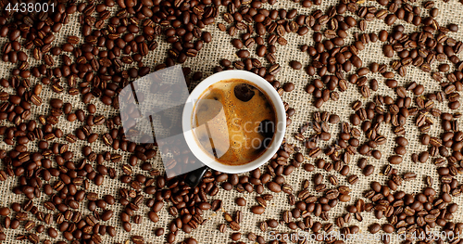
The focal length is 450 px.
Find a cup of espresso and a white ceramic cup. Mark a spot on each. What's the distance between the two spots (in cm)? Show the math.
Cup of espresso: pixel (234, 122), depth ≈ 37.9 cm
White ceramic cup: pixel (256, 83), depth ≈ 36.5 cm
Gap in the image plane ≈ 3.5 cm
Depth gap = 37.9 − 36.5 = 1.4 cm
Straight-line distance = √(gap in the image plane² + depth gap²) = √(3.5² + 1.4²) = 3.8 cm
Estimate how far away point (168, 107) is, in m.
0.408
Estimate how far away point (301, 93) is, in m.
0.413
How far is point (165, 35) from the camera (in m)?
0.411
